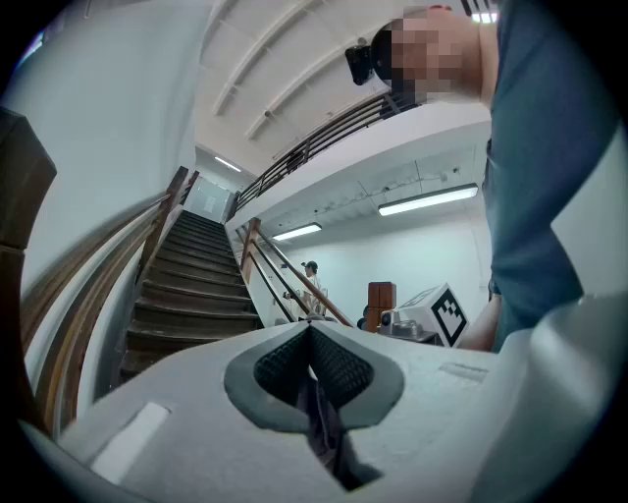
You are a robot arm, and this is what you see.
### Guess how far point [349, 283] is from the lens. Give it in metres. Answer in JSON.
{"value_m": 2.274}

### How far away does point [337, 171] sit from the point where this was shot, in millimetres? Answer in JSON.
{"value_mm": 1404}

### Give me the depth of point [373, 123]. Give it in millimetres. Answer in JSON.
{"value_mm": 1441}

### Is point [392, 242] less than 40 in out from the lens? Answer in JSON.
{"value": false}

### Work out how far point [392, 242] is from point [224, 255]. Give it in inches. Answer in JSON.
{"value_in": 108.2}

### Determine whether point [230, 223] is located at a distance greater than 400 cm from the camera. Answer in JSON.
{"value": false}

